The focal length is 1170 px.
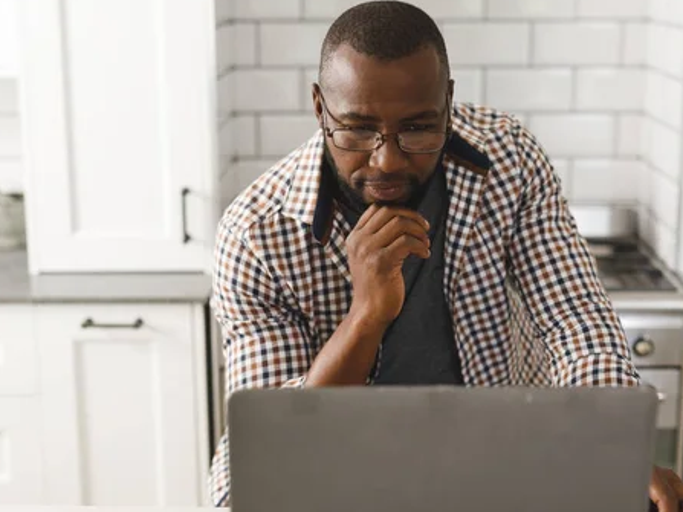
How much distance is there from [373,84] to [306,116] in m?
1.69

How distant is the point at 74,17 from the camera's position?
269cm

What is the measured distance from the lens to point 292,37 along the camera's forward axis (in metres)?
3.08

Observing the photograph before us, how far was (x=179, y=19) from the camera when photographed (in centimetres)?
267

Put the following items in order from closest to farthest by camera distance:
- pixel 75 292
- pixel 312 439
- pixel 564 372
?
1. pixel 312 439
2. pixel 564 372
3. pixel 75 292

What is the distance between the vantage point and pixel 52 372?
2.74 metres

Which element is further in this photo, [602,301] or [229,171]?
[229,171]

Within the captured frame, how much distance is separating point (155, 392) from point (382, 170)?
1.43 m

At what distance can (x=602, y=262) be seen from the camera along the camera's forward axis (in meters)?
2.95

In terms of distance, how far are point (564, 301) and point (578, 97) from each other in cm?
150

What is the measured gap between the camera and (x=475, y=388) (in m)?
0.96

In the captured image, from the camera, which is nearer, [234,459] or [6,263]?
[234,459]

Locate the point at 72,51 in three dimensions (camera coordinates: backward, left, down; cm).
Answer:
(-271, 62, -47)

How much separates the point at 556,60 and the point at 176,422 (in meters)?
1.37

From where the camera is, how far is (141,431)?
2.78 m

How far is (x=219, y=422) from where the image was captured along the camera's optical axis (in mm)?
2759

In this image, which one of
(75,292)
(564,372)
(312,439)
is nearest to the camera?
(312,439)

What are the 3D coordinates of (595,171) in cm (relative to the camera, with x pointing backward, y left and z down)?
(-316, -69, -23)

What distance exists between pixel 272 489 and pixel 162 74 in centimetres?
188

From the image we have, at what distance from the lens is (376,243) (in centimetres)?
152

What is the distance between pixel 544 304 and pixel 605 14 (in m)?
1.52

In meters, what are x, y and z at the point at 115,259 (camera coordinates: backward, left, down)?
(-2.83, 0.55, 0.01)

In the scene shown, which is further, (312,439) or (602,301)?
(602,301)
